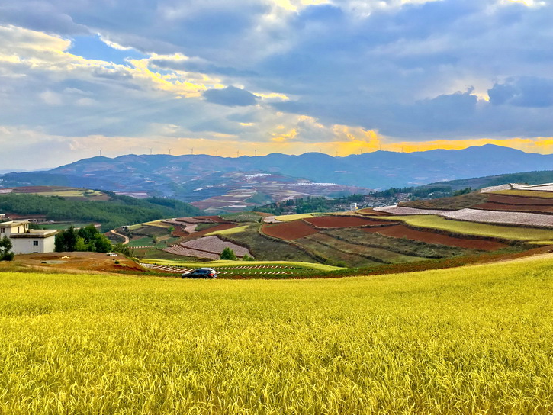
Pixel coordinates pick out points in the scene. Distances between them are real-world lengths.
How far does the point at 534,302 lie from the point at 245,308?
43.8 ft

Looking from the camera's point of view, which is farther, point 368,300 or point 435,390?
point 368,300

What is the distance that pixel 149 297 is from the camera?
722 inches

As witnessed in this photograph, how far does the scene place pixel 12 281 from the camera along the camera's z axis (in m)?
23.3

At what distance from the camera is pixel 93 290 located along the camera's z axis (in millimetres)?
21090

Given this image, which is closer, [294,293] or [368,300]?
[368,300]

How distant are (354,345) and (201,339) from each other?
157 inches

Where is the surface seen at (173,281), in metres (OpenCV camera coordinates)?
(-11.53, 8.26, 36.25)

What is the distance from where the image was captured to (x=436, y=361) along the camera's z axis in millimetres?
6870

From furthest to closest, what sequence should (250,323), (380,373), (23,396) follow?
(250,323), (380,373), (23,396)

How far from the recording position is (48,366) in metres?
6.44

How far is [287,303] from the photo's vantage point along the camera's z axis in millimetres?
17505

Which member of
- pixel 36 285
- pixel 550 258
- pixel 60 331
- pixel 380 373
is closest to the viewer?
pixel 380 373

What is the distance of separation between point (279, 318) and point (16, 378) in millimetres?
8661

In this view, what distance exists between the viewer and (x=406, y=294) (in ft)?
72.9

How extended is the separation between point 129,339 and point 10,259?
55050mm

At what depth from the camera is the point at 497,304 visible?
15881mm

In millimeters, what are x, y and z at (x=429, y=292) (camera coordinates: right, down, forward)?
(10370, 5802, 22275)

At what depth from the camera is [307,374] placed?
6373mm

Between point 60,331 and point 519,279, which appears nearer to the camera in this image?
point 60,331

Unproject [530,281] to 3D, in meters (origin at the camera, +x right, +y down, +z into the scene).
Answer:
(17.21, 5.01, 22.29)

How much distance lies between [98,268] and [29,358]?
143ft

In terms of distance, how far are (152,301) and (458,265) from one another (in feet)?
140
